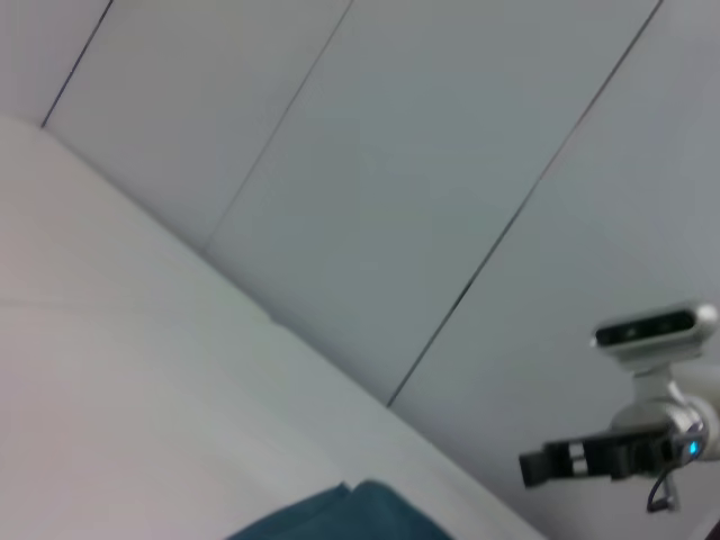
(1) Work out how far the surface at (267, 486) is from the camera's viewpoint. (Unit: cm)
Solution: 53.3
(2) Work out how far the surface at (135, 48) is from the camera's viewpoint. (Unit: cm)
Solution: 113.2
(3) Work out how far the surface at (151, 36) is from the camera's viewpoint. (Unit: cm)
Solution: 112.3
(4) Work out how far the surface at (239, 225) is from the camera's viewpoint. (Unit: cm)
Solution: 105.0
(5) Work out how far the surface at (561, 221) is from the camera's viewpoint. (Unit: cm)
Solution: 87.4
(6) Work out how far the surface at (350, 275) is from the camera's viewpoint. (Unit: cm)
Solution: 97.7
